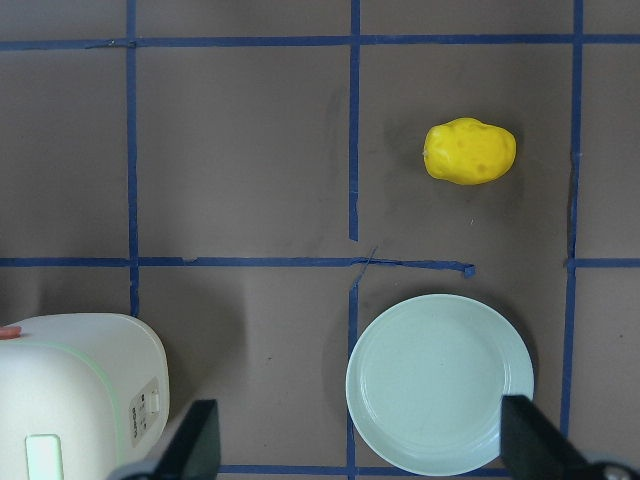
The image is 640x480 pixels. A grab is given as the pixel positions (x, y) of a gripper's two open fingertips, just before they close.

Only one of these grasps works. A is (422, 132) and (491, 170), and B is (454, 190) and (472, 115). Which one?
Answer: B

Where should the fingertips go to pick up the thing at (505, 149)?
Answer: [[456, 194], [475, 111]]

